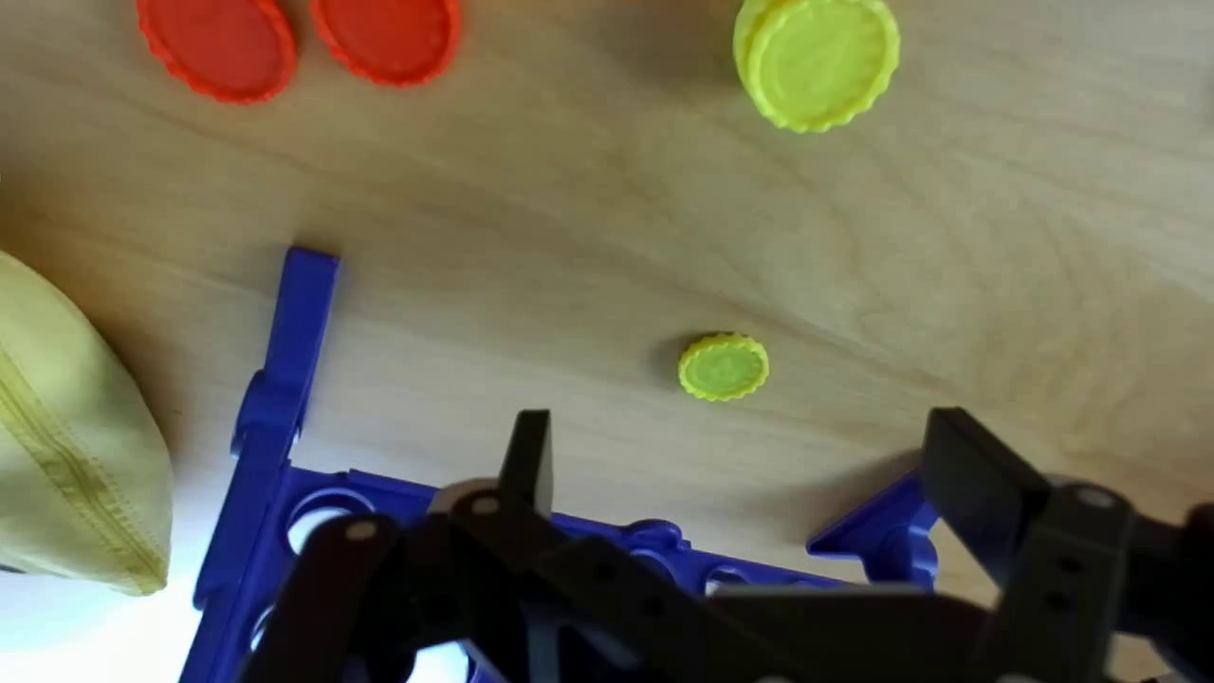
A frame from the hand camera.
Q1. need width of the lone round yellow plastic disc at (723, 367)
[millimeters] Reply in plain English.
A1. The breadth of the lone round yellow plastic disc at (723, 367) is about 33 mm.

Q2. How far away from the viewer does the pale-yellow pouch at (82, 436) sit, in millimeters? Reply in plain English.
A2. The distance between the lens and the pale-yellow pouch at (82, 436) is 235 mm.

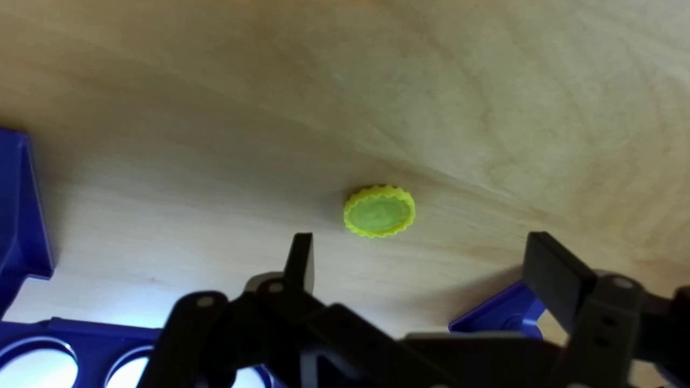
Q3. need width of the single yellow disc at (380, 212)
[millimeters] Reply in plain English.
A3. The breadth of the single yellow disc at (380, 212) is about 32 mm.

Q4. How far away from the viewer does the single yellow disc at (380, 212) sit, in millimeters? Reply in plain English.
A4. The distance between the lens and the single yellow disc at (380, 212) is 173 mm.

